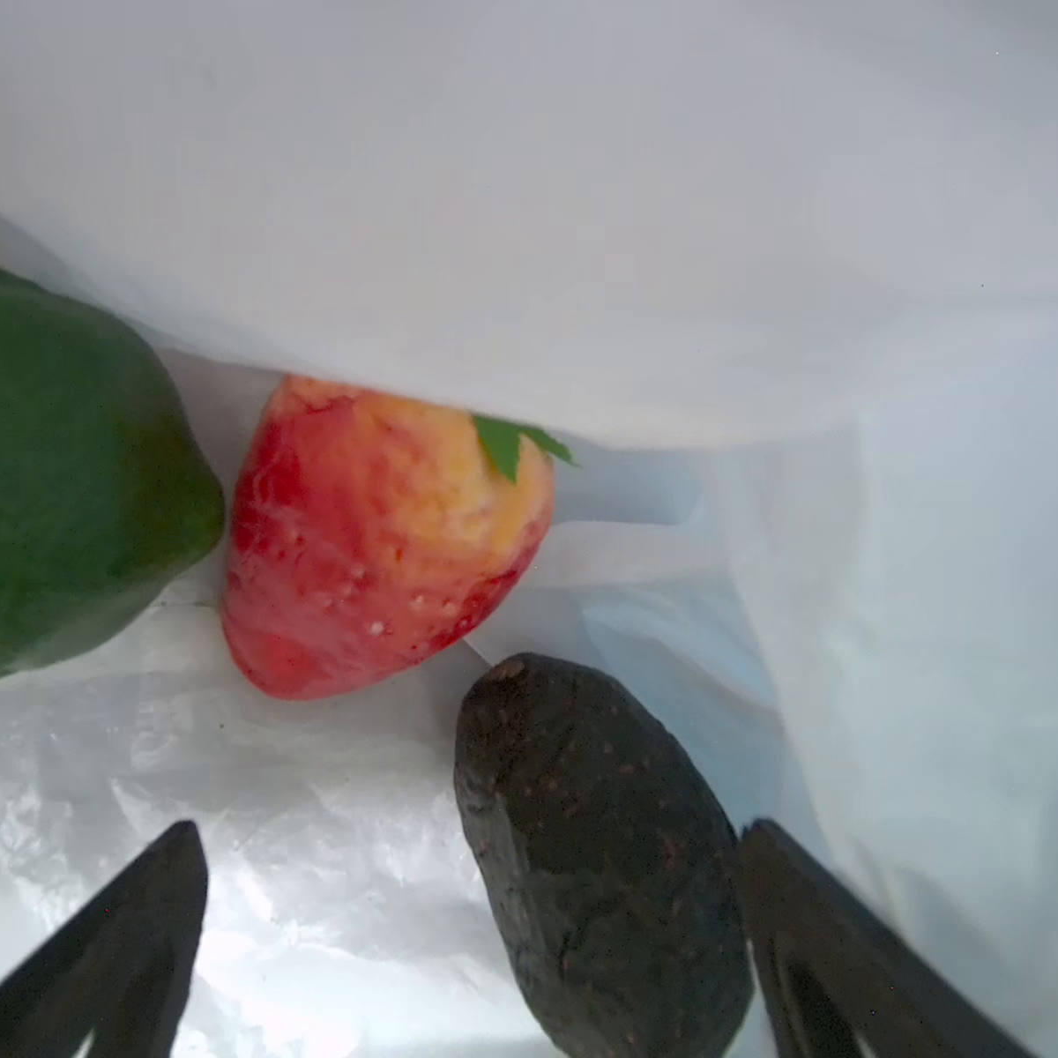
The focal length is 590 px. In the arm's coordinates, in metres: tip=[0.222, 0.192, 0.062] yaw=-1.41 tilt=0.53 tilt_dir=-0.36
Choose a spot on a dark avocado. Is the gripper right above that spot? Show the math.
Dark avocado: at (599, 852)
Spot straight below the gripper: (408, 730)
Offset right in the image ≈ 0.027 m
Offset up in the image ≈ -0.007 m
Image right, in the arm's axes = (cos(yaw), sin(yaw)) = (cos(-1.41), sin(-1.41)) = (0.160, -0.987)
Image up, in the arm's axes = (-sin(yaw), cos(yaw)) = (0.987, 0.160)
Move = offset right · image right + offset up · image up = 0.027 · (0.160, -0.987) + (-0.007) · (0.987, 0.160) = (-0.003, -0.028) m
Target = tip + move = (0.222, 0.192) + (-0.003, -0.028) = (0.219, 0.164) m
Distance to move = √((-0.003)² + (-0.028)²) = 0.028 m
Lined up (within 0.02 m)? 0.028 ≥ 0.02, so no
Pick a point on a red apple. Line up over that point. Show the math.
Red apple: at (378, 558)
Spot straight below the gripper: (408, 730)
Offset right in the image ≈ -0.012 m
Offset up in the image ≈ 0.044 m
Image right, in the arm's axes = (cos(yaw), sin(yaw)) = (cos(-1.41), sin(-1.41)) = (0.160, -0.987)
Image up, in the arm's axes = (-sin(yaw), cos(yaw)) = (0.987, 0.160)
Move = offset right · image right + offset up · image up = -0.012 · (0.160, -0.987) + 0.044 · (0.987, 0.160) = (0.042, 0.019) m
Target = tip + move = (0.222, 0.192) + (0.042, 0.019) = (0.264, 0.211) m
Distance to move = √(0.042² + 0.019²) = 0.046 m
Lined up before moving (within 0.02 m)? 0.046 ≥ 0.02, so no
